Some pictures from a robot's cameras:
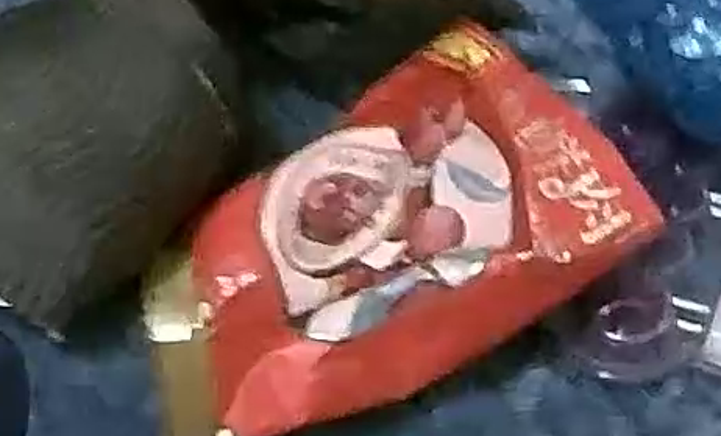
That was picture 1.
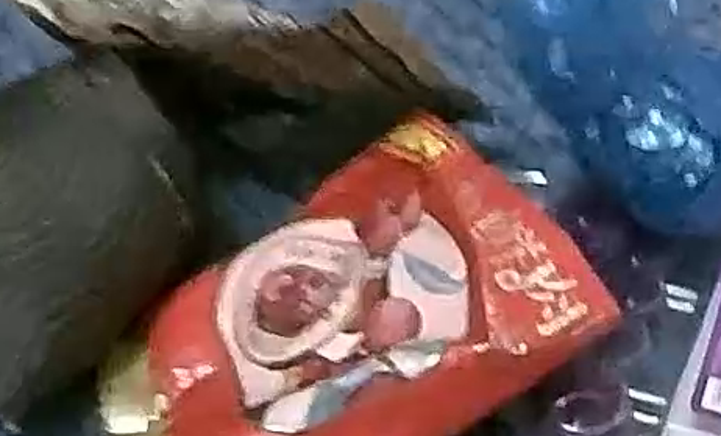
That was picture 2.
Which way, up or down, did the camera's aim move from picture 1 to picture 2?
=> up
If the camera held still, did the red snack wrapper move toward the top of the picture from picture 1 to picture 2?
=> no
